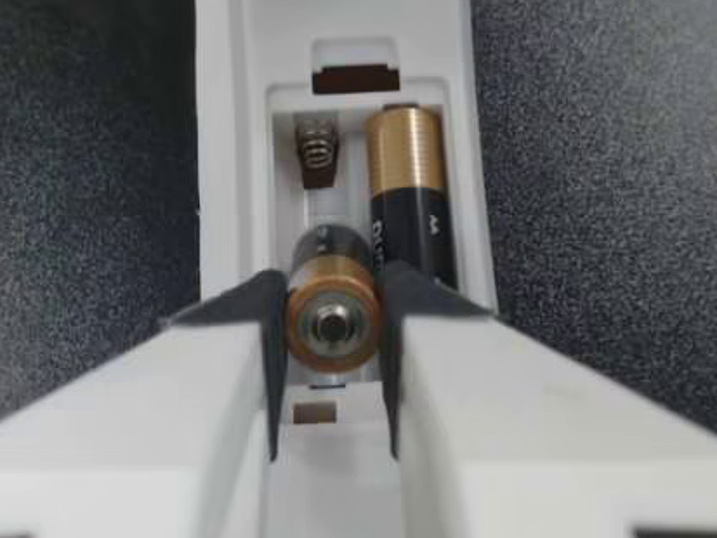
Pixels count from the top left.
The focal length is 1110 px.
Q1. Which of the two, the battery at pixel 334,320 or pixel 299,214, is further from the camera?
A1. pixel 299,214

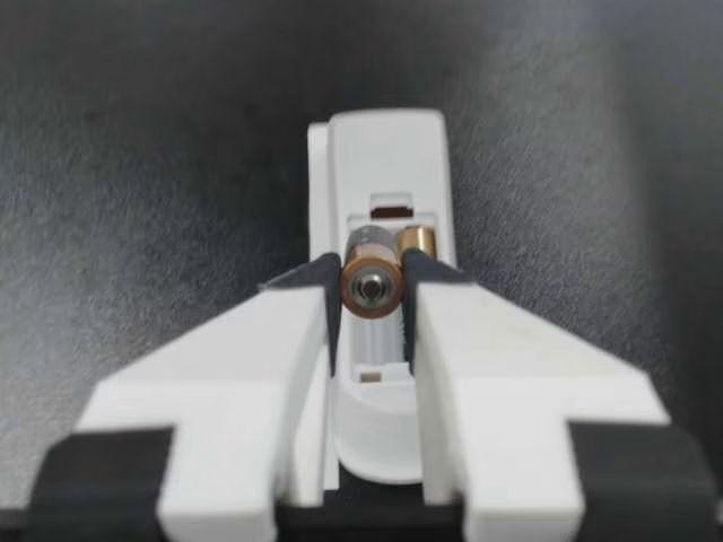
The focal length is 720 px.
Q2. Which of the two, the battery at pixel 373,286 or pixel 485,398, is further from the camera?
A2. the battery at pixel 373,286

